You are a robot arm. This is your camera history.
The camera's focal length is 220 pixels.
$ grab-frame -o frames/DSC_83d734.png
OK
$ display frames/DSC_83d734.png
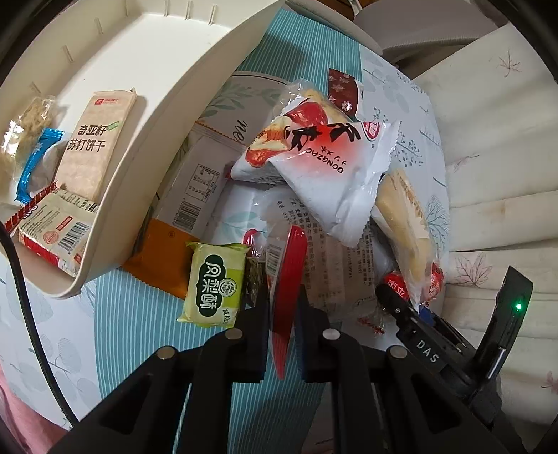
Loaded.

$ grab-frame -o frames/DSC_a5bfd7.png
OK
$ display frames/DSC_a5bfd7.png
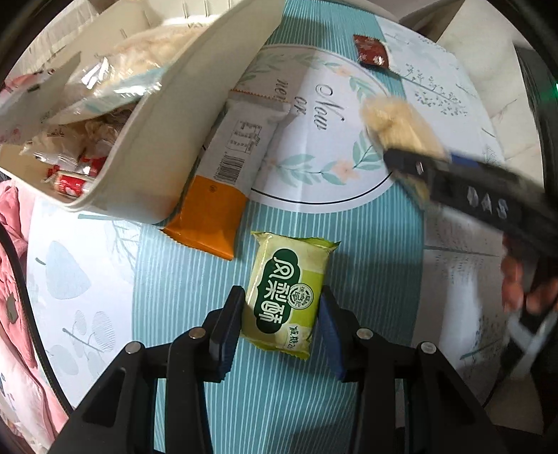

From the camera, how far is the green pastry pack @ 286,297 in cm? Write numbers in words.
ten centimetres
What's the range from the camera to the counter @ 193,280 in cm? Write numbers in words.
thirteen centimetres
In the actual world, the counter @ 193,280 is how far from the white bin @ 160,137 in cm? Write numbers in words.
nine centimetres
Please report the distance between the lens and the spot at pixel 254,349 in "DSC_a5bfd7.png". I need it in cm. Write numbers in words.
thirteen centimetres
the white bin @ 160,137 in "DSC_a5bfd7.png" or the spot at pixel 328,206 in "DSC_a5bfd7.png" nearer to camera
the white bin @ 160,137 in "DSC_a5bfd7.png"
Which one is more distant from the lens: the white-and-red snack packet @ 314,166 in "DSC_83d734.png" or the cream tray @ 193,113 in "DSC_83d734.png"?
the cream tray
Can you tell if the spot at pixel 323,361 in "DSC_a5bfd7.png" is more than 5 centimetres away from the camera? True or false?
true
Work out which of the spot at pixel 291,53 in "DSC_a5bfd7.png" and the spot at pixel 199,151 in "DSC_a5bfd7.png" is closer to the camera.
the spot at pixel 199,151 in "DSC_a5bfd7.png"
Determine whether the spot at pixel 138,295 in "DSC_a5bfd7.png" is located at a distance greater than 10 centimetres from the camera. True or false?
true
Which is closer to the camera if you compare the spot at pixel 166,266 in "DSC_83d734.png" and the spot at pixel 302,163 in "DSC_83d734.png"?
the spot at pixel 302,163 in "DSC_83d734.png"
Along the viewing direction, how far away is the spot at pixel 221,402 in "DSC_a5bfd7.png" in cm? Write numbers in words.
twelve centimetres
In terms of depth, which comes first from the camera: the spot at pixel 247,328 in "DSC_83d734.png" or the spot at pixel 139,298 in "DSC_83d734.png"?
the spot at pixel 247,328 in "DSC_83d734.png"
